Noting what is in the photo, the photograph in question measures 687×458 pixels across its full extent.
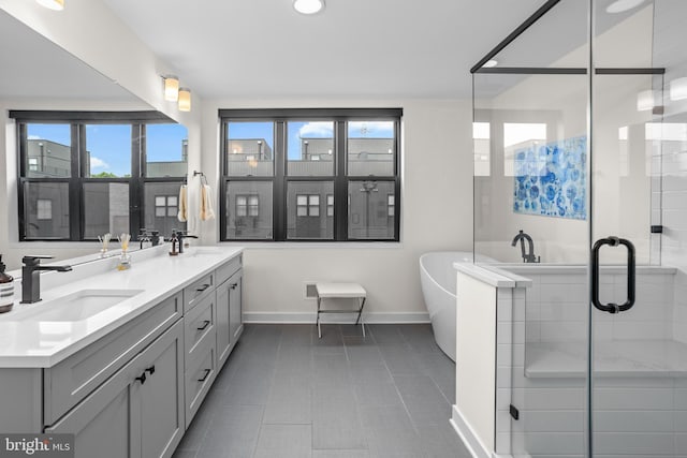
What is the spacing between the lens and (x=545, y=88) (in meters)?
1.71

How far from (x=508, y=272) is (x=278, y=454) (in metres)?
1.46

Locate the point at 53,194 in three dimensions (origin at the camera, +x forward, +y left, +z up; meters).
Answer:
(1.96, 1.44, 0.17)

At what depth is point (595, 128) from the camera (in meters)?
1.38

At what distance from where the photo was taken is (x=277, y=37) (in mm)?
2816

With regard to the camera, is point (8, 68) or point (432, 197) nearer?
point (8, 68)

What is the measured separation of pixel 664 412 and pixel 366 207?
3.45 m

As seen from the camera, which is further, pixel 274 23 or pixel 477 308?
pixel 274 23

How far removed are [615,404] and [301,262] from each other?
331cm

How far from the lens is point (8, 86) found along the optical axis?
1655mm

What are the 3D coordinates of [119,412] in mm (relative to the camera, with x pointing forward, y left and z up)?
(1380, 783, -642)

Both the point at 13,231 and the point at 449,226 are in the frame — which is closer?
the point at 13,231

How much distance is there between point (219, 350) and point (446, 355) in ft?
6.16

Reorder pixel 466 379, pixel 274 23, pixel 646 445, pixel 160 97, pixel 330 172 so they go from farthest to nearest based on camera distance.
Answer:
pixel 330 172, pixel 160 97, pixel 274 23, pixel 466 379, pixel 646 445

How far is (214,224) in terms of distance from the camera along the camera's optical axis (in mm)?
4316

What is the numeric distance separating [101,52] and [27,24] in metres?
0.63

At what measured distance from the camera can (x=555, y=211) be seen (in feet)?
5.35

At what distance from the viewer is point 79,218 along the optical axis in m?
2.19

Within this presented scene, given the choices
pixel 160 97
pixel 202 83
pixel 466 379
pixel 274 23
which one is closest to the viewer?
pixel 466 379

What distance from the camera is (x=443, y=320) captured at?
11.0 ft

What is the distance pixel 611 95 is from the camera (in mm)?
1336

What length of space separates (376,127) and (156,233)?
2575 mm

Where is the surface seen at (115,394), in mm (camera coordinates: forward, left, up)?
(1341, 776, -562)
